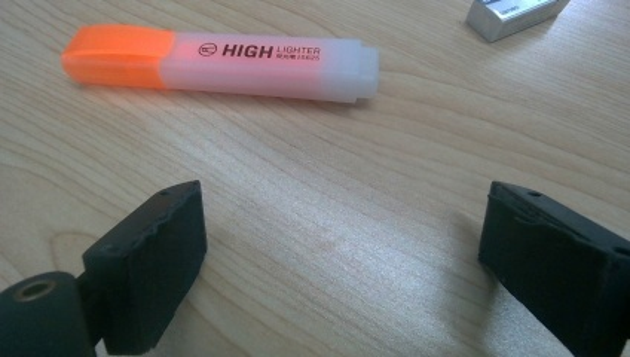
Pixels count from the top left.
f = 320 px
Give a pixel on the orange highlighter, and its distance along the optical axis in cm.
(225, 61), 11.9 centimetres
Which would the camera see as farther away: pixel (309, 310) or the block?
That's the block.
